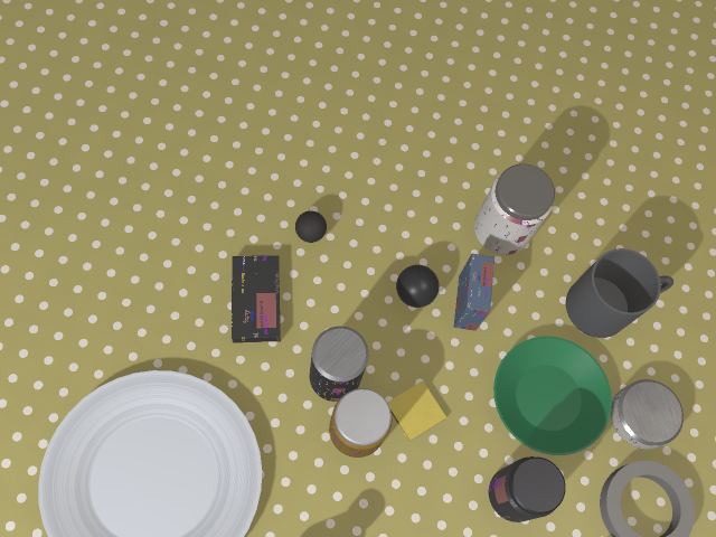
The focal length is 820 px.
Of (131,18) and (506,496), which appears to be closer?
(506,496)

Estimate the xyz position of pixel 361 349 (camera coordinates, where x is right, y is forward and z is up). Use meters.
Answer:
(0.005, 0.948, -0.094)

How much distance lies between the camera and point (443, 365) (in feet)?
3.530

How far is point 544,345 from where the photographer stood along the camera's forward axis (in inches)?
42.46

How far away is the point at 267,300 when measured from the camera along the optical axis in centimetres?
106.5

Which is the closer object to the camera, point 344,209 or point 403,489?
point 403,489

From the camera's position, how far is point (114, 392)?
1012mm

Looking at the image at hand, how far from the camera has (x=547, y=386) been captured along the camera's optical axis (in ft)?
3.520

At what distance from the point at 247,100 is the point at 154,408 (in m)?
0.462

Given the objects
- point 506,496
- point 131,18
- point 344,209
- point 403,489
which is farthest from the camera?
point 131,18

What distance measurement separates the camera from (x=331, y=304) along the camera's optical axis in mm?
1093

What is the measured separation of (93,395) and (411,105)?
1.970 feet

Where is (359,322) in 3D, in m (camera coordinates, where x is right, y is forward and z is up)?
(0.002, 1.087, -0.072)

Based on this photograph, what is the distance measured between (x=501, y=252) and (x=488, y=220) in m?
0.066

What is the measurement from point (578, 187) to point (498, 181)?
208mm

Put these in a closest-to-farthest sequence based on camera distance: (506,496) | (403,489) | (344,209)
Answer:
1. (506,496)
2. (403,489)
3. (344,209)

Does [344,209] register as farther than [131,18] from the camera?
No

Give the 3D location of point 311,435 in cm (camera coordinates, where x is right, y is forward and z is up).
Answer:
(-5.8, 103.0, -21.0)

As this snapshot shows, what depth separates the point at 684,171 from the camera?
3.968 feet

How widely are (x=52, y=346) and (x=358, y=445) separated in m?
0.414

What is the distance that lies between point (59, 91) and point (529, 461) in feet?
2.677

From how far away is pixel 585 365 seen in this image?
107.5cm

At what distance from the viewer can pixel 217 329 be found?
106.8cm
